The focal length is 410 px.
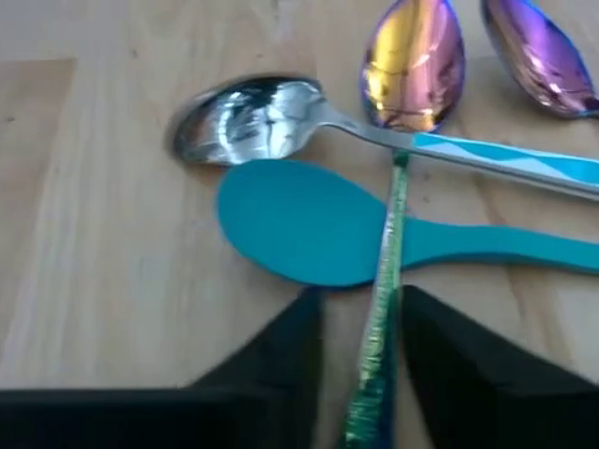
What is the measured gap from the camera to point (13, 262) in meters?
0.109

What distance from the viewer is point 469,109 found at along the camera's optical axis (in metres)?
0.118

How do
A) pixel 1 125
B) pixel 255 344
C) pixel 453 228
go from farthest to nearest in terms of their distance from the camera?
pixel 1 125 → pixel 453 228 → pixel 255 344

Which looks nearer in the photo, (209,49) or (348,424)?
(348,424)

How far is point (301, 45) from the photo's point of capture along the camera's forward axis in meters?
0.132

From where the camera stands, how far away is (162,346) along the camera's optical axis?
0.095m

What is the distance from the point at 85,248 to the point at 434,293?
91 millimetres

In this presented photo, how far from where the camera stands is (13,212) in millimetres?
115

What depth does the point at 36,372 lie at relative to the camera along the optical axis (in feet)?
0.317

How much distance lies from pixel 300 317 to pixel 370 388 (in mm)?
21

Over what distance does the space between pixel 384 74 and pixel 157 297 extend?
3.31 inches

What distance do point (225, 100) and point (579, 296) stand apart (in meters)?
0.104

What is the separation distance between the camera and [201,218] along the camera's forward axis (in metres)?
0.107

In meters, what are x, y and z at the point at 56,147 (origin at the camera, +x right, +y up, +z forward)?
(-0.072, 0.023, 0.123)

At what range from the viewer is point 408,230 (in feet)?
0.325

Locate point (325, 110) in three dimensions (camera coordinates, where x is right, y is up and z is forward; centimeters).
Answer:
(0.7, 3.1, 10.8)

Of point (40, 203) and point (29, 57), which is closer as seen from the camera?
point (40, 203)

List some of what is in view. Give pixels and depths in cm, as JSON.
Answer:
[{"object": "teal-white handle", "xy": [567, 173], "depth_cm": 10.0}, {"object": "gold-purple spoon", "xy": [413, 51], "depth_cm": 10.9}, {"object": "teal spoon", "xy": [292, 225], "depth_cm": 9.6}, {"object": "purple spoon", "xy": [537, 62], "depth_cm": 11.1}]
